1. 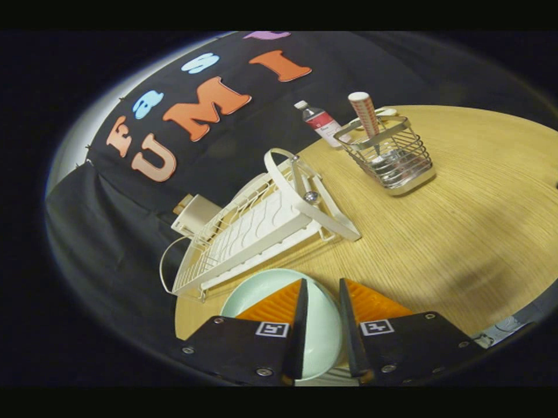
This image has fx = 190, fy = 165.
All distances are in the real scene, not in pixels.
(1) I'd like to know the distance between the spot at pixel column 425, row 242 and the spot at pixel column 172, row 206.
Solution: ~112.0 centimeters.
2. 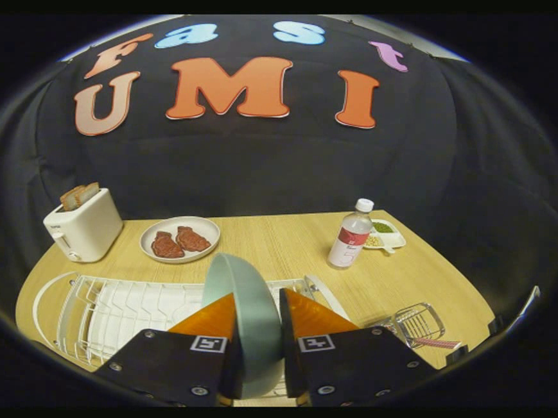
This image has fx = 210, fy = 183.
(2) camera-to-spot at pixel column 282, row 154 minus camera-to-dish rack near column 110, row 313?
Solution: ~35.1 centimeters.
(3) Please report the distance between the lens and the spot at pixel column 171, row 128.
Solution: ~48.9 centimeters.
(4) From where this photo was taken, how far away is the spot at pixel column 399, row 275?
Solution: ~39.8 centimeters.
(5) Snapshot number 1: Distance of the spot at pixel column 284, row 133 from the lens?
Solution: ~71.1 centimeters.
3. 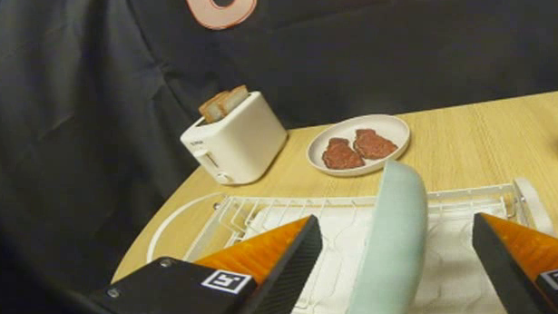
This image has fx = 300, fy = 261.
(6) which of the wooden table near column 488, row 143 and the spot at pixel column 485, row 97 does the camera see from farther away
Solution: The spot at pixel column 485, row 97.
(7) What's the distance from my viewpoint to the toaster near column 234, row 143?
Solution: ~56.1 centimeters.
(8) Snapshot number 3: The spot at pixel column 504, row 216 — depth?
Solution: ~25.9 centimeters.
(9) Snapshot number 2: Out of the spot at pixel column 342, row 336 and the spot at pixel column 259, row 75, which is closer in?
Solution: The spot at pixel column 342, row 336.
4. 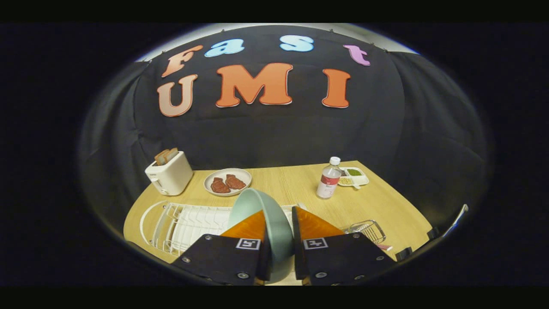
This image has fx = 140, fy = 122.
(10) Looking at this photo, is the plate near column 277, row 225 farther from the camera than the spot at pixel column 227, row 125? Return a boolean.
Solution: False
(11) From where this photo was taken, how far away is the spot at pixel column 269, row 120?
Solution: ~60.8 centimeters.
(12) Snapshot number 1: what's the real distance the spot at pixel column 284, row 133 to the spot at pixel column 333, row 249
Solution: ~64.3 centimeters.
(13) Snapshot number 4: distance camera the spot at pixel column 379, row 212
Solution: ~35.3 centimeters.
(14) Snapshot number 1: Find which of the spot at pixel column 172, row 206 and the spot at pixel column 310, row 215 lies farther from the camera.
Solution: The spot at pixel column 172, row 206.
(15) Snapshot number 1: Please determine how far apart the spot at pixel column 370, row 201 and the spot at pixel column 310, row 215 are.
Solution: ~9.9 centimeters.
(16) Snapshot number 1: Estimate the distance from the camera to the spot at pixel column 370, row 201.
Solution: ~21.8 centimeters.
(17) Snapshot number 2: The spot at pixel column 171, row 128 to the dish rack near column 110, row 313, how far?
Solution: ~53.7 centimeters.
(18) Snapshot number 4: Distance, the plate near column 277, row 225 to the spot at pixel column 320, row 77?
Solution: ~68.0 centimeters.
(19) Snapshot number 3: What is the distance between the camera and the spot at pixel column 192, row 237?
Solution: ~52.8 centimeters.
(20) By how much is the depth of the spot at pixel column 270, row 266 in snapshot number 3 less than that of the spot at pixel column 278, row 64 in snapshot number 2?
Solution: 33.5 centimeters.
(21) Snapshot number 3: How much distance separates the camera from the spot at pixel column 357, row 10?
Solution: ~52.7 centimeters.
